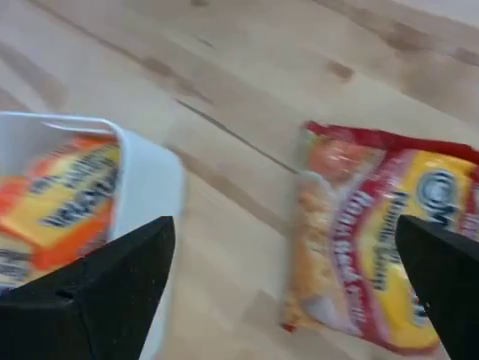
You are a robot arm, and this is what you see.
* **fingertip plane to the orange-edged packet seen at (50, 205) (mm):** 78
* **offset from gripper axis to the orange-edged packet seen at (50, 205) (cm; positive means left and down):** (+14, +3)
